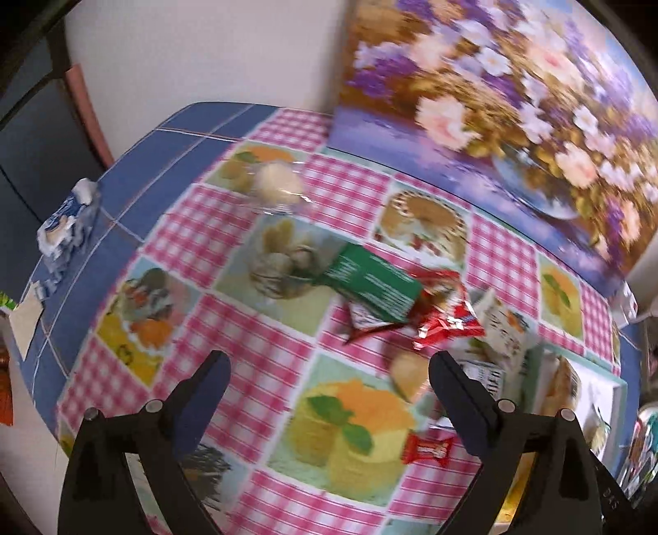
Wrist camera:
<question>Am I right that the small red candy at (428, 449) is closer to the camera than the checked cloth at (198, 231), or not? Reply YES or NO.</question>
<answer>YES.</answer>
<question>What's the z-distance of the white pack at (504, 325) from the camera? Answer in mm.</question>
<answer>215 mm.</answer>
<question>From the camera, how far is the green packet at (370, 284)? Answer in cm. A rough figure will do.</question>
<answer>20 cm.</answer>
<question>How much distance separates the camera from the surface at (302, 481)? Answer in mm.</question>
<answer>165 mm.</answer>
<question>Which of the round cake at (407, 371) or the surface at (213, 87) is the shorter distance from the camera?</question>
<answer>The round cake at (407, 371).</answer>
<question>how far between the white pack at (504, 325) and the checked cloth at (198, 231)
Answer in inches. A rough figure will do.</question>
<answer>14 in.</answer>
